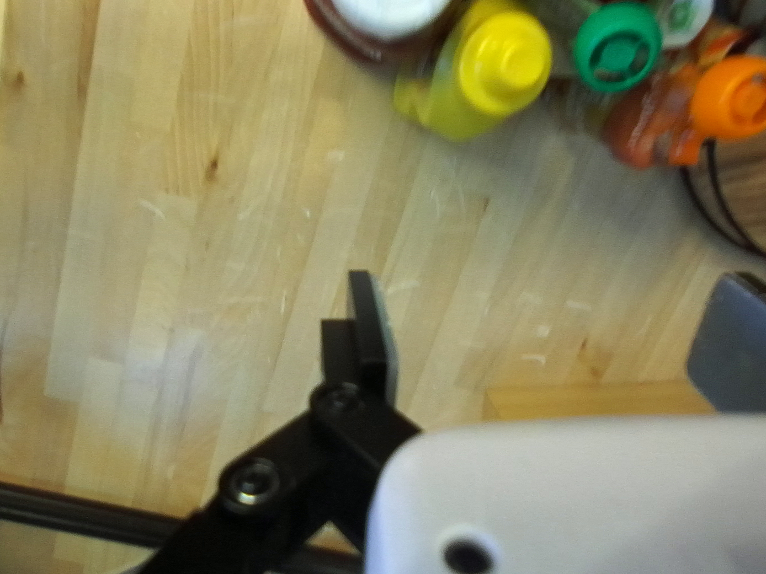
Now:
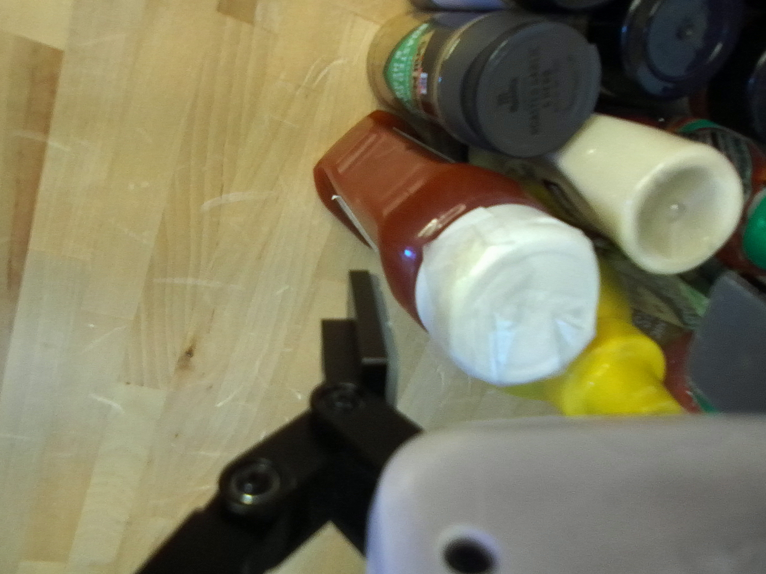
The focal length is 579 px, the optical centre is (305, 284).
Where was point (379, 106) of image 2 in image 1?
out of view
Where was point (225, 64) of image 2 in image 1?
out of view
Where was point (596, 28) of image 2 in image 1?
out of view
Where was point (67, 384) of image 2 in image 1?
[121, 188]
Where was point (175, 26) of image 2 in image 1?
out of view
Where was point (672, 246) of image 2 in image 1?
out of view
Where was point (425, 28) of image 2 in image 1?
out of view
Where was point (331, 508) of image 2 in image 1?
on the gripper
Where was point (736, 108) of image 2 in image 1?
out of view
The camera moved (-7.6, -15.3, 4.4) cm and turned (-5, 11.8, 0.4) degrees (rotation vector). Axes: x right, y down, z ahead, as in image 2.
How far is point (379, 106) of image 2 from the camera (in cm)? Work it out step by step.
In image 1: out of view, so can't triangulate
Estimated depth ≈ 28.1 cm
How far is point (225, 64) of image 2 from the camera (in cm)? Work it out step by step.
In image 1: out of view, so can't triangulate
Estimated depth ≈ 26.1 cm
